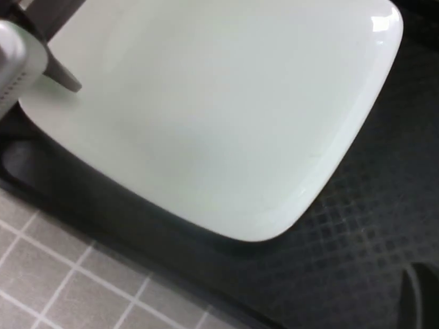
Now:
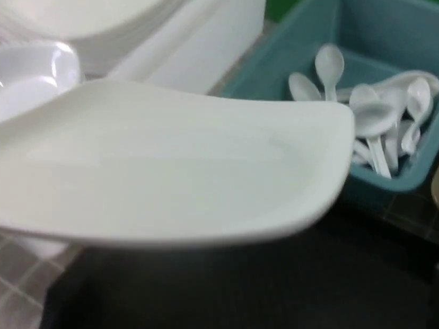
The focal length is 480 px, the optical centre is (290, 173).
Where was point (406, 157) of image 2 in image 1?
out of view
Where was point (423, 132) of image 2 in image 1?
out of view
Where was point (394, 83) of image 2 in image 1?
out of view
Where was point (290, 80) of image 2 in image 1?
out of view
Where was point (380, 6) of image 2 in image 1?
out of view
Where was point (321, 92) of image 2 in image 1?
out of view
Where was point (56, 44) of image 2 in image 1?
out of view
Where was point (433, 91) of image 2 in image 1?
out of view
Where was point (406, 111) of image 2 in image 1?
out of view
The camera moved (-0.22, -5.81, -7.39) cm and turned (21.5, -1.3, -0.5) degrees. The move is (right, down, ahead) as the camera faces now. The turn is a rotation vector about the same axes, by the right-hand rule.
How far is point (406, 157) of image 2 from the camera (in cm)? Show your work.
In image 1: out of view, so can't triangulate
Estimated depth ≈ 58.3 cm
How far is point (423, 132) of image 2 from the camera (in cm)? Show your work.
In image 1: out of view, so can't triangulate
Estimated depth ≈ 59.3 cm
